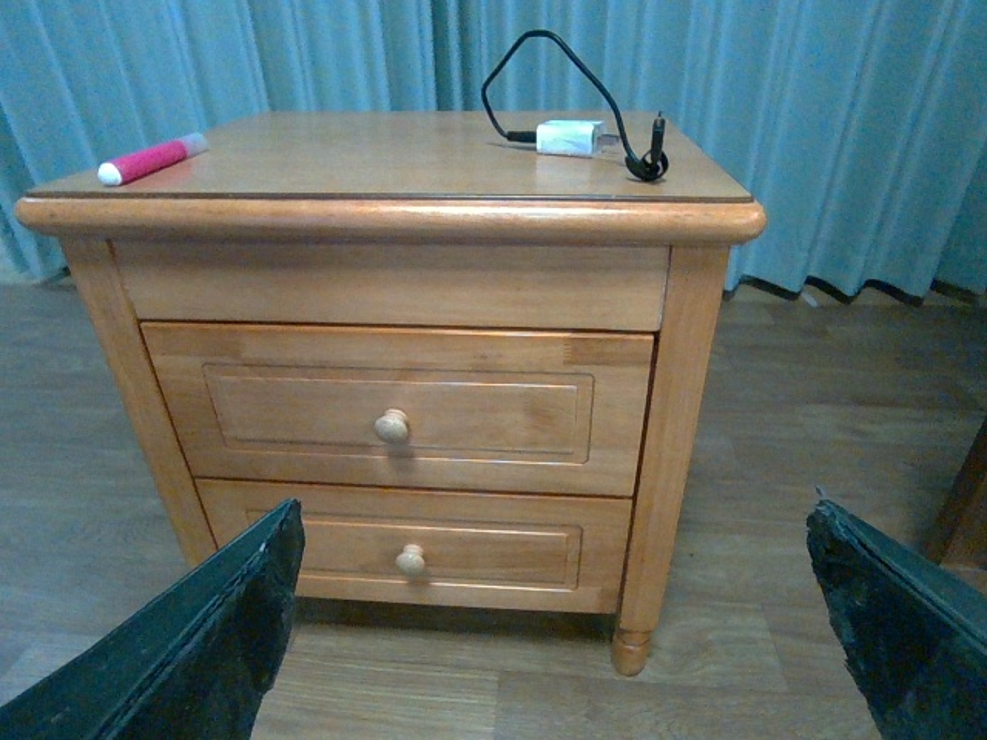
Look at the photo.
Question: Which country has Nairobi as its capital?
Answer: Kenya

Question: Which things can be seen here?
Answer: Wooden cabinet, pink and white tube-shaped item, white box, black cable, blue curtains, floor, gripper fingers

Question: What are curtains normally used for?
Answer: They are hung to block light and give privacy.

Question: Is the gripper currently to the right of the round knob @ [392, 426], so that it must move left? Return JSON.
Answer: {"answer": true}

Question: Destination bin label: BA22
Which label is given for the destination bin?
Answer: BA22

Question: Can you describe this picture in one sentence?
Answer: A wooden cabinet with drawers stands on a wood-look floor in front of blue curtains, with a pink and white tube-shaped item and a small white box with a black cable on top, and dark gripper fingers at the lower edges.

